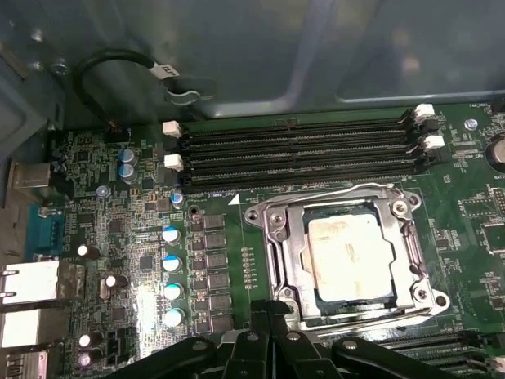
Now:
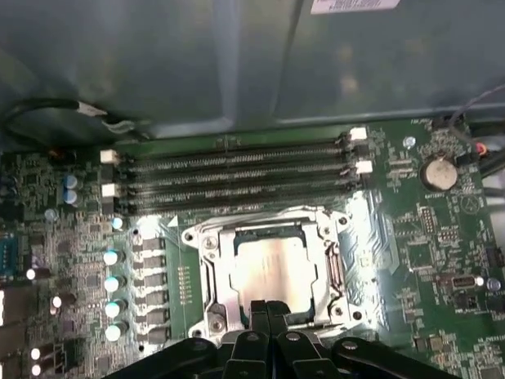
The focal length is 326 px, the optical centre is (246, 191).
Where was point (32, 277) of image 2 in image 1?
[83, 253]
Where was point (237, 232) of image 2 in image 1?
[305, 209]
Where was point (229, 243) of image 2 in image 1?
[298, 221]
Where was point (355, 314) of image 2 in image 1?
[438, 298]
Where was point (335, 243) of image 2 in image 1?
[410, 222]
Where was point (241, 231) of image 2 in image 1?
[310, 208]
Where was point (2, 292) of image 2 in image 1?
[56, 262]
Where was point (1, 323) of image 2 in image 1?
[54, 297]
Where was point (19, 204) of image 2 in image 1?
[69, 180]
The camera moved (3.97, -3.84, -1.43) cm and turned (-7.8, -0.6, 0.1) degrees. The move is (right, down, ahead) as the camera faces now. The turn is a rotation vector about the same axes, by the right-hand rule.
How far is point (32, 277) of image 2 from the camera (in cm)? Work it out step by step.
In image 1: (83, 253)
Lens distortion: small
Without the rotation = (83, 253) rotated by (7.8, 0.6, -0.1) degrees = (90, 208)
Shift in y = 208 - 277 = -69 px
Pixels from centre = 208 - 191 = 17 px
Depth = (focal length * move down - pixels from centre * move ahead) / shift = (326 * (-3.84) - 17 * (-1.43)) / (-69) = (-1251.84 - (-24.31)) / (-69) = -1227.53 / (-69) = 17.8 cm
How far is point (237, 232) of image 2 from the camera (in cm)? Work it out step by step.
In image 1: (305, 209)
Lens distortion: small
Without the rotation = (305, 209) rotated by (7.8, 0.6, -0.1) degrees = (309, 164)
Shift in x = 309 - 237 = 72 px
Pixels from centre = 309 - 246 = 63 px
Depth = (focal length * move right - pixels from centre * move ahead) / shift = (326 * 3.97 - 63 * (-1.43)) / 72 = (1294.22 - (-90.09)) / 72 = 1384.31 / 72 = 19.2 cm
